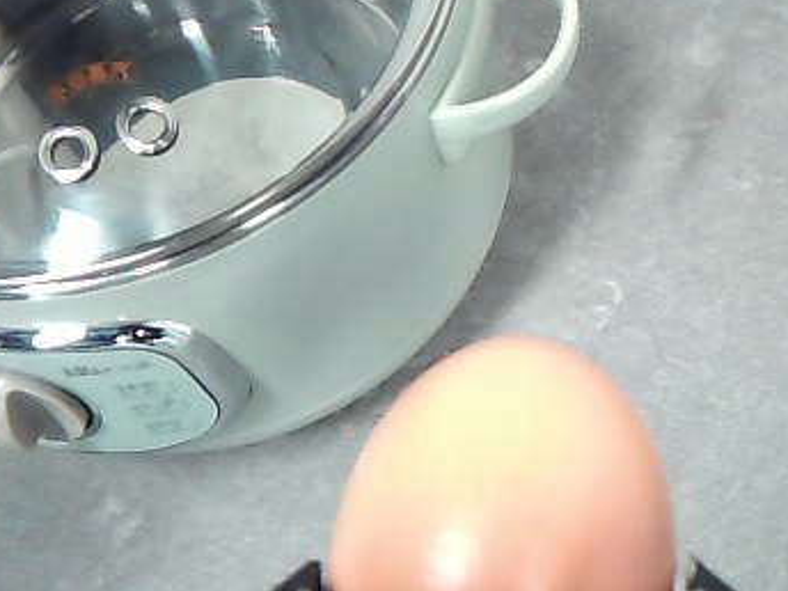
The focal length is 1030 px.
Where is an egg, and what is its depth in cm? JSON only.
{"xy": [507, 541], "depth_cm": 10.6}
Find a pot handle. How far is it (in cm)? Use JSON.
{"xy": [461, 122], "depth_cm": 31.1}
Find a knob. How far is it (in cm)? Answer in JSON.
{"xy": [21, 413], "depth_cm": 31.7}
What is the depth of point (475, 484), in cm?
10.9
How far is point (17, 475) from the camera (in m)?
0.41
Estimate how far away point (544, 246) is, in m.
0.43
